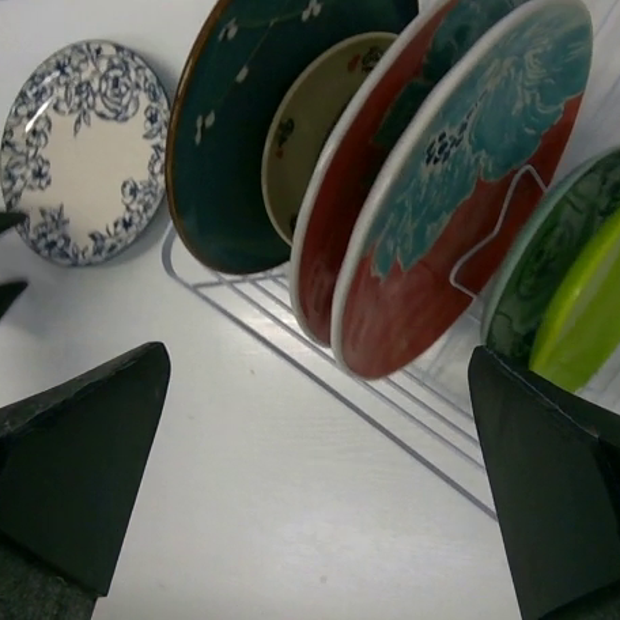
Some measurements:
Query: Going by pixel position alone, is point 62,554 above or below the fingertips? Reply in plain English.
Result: Point 62,554 appears below the fingertips in the photo.
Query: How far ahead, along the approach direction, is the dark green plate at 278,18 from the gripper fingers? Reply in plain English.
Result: The forward offset of the dark green plate at 278,18 from the gripper's fingertips along the gripper's pointing direction is 20.3 cm.
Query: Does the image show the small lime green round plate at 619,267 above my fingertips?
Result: Yes.
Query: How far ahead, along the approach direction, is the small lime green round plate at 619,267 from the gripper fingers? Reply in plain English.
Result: The forward offset of the small lime green round plate at 619,267 from the gripper's fingertips along the gripper's pointing direction is 9.5 cm.
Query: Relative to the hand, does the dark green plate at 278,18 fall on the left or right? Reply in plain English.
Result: In the photo, the dark green plate at 278,18 is found to the left of the gripper.
